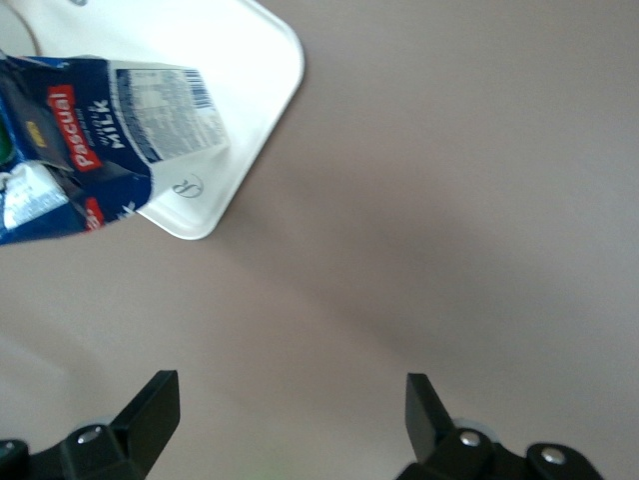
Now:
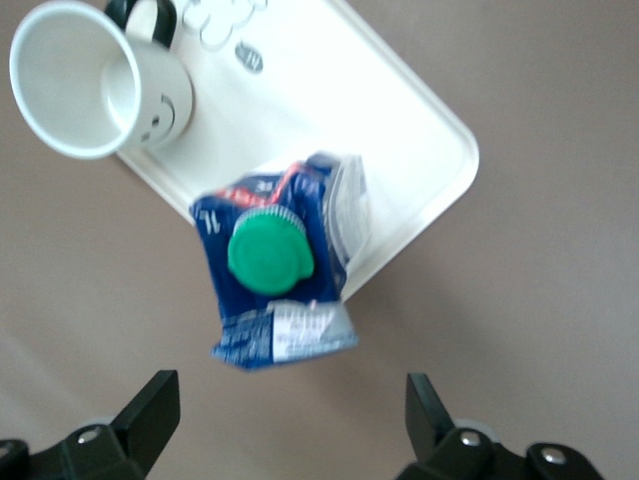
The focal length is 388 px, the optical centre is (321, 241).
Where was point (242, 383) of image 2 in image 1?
[160, 316]
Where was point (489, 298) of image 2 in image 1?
[356, 194]
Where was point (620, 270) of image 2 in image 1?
[474, 142]
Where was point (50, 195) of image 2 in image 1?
out of view
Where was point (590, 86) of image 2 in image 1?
out of view
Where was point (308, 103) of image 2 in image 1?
[137, 28]
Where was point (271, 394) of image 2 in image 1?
[187, 322]
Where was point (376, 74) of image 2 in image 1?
out of view
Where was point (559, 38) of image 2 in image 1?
out of view
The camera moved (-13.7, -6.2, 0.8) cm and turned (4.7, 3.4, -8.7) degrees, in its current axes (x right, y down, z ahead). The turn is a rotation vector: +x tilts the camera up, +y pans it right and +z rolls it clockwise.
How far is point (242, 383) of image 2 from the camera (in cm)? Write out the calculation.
In image 1: (160, 316)
Lens distortion: small
Corrected for the turn = (160, 316) rotated by (-4.7, -3.4, 8.7) degrees = (117, 324)
Disparity in x = 117 - 242 = -125 px
Pixels from centre = 117 - 321 = -204 px
Depth = (focal length * move right - pixels from centre * move ahead) / disparity = (388 * (-13.7) - (-204) * 0.8) / (-125) = (-5315.6 - (-163.2)) / (-125) = -5152.4 / (-125) = 41.2 cm
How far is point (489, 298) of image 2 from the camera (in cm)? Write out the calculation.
In image 1: (356, 194)
Lens distortion: small
Corrected for the turn = (356, 194) rotated by (-4.7, -3.4, 8.7) degrees = (337, 230)
Disparity in x = 337 - 489 = -152 px
Pixels from centre = 337 - 321 = 16 px
Depth = (focal length * move right - pixels from centre * move ahead) / disparity = (388 * (-13.7) - 16 * 0.8) / (-152) = (-5315.6 - 12.8) / (-152) = -5328.4 / (-152) = 35.1 cm
